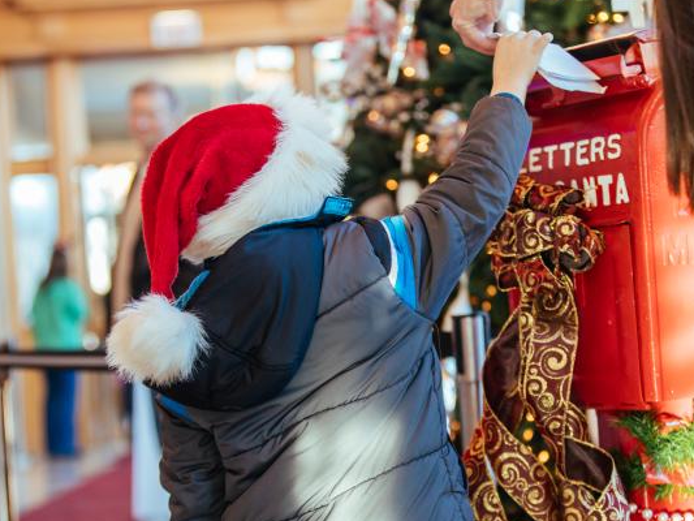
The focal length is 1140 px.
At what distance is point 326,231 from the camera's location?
1.90 metres

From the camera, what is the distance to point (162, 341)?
5.82ft

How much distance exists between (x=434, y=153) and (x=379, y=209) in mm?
258

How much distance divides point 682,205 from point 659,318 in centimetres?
20

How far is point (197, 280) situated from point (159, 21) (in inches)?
323

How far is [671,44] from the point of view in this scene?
72.3 inches

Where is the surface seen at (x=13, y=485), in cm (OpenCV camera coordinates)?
(-107, 72, 369)

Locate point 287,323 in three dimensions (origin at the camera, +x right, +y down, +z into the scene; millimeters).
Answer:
(-93, 99, 1791)

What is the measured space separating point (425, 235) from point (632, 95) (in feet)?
1.51

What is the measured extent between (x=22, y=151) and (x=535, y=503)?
8.61 m

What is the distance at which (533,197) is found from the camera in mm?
2055

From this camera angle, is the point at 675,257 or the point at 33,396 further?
the point at 33,396

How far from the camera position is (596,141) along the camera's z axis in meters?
2.01

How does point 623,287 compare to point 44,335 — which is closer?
point 623,287

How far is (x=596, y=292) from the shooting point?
2.04 meters

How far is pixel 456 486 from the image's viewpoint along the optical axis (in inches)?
77.0

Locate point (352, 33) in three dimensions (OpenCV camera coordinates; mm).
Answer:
(17, -747, 3766)

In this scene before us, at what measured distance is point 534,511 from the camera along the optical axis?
2090 millimetres

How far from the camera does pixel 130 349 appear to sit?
1.84 meters

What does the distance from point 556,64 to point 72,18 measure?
8378 mm

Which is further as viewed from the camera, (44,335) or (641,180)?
(44,335)
